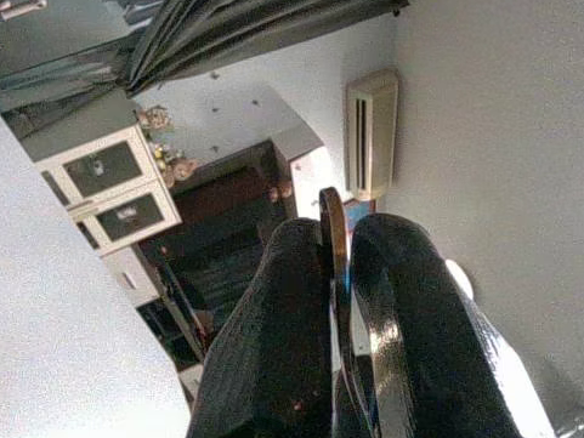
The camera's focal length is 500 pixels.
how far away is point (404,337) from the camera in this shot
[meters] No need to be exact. Roughly 0.07 m
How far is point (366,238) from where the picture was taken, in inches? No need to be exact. Roughly 3 in
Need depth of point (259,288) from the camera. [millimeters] Roughly 76 mm
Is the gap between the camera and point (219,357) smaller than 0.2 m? Yes
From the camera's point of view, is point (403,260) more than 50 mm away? Yes
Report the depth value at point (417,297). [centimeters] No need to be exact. Roughly 7 cm
